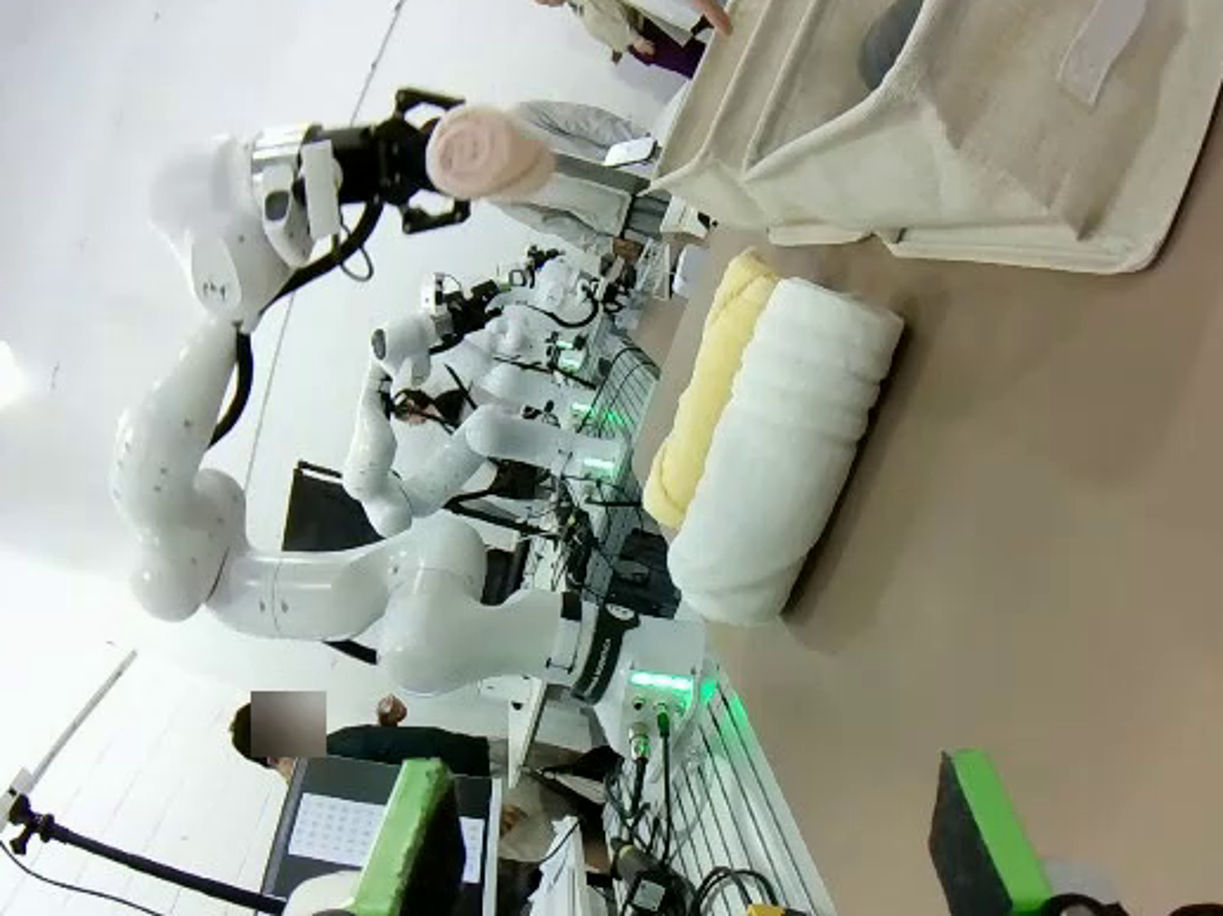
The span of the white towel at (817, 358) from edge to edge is 3.2 in.
